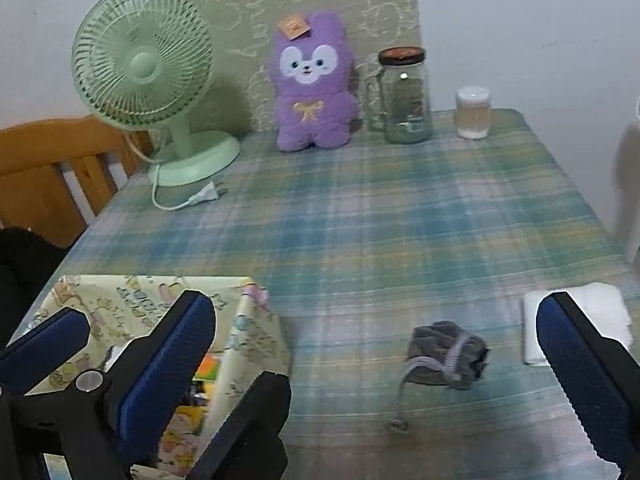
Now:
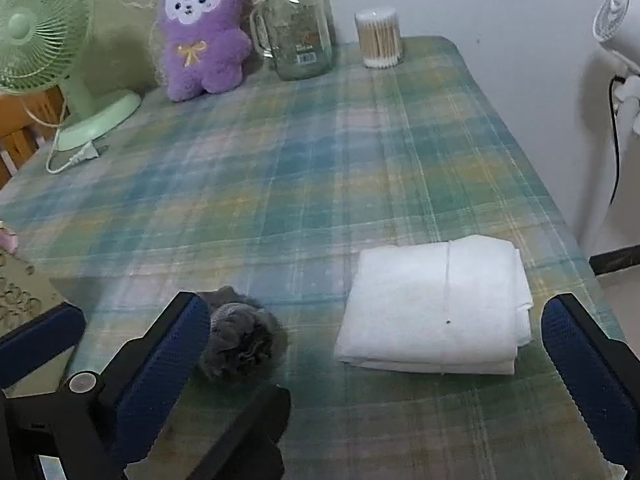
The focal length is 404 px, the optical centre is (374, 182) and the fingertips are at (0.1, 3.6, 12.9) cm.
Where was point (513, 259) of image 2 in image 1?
[620, 298]
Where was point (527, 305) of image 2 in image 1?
[630, 331]
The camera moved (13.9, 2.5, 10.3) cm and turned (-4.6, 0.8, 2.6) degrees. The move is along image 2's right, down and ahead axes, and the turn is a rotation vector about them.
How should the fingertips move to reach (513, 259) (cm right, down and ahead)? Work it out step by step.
Match in image 1: (620, 298)
Lens distortion: too large to triangulate
Estimated depth ≈ 19.5 cm
Right of the camera ≈ 7.1 cm
Down from the camera ≈ 4.0 cm
Offset = (right, down, depth) - fingertips = (7.1, 4.0, 19.5) - (0.1, 3.6, 12.9) = (7.0, 0.4, 6.6) cm
Between the fingers? no
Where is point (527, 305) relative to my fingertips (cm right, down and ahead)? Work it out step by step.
Match in image 1: (630, 331)
Lens distortion: too large to triangulate
Estimated depth ≈ 18.1 cm
Right of the camera ≈ 7.5 cm
Down from the camera ≈ 6.0 cm
Offset = (right, down, depth) - fingertips = (7.5, 6.0, 18.1) - (0.1, 3.6, 12.9) = (7.4, 2.4, 5.2) cm
Between the fingers? no
